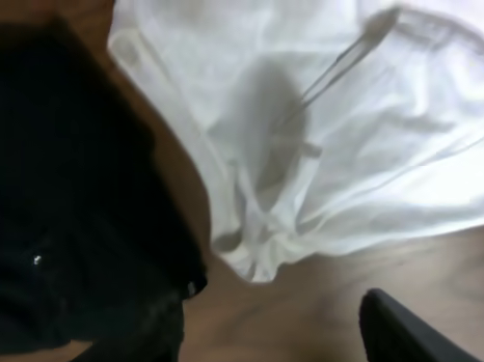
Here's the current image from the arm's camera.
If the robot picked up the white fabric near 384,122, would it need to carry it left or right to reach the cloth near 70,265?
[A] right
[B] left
B
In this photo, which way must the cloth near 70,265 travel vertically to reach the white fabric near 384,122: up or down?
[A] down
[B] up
B
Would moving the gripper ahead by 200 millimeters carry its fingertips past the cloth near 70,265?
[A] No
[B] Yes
B
